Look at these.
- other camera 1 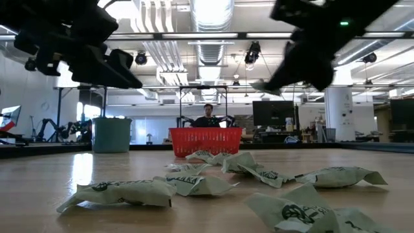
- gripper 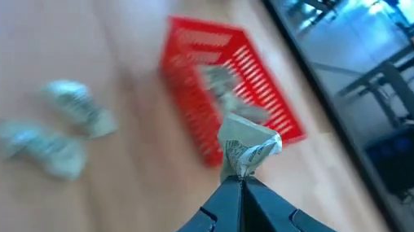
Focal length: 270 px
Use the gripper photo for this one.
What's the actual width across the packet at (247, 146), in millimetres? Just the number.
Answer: 25
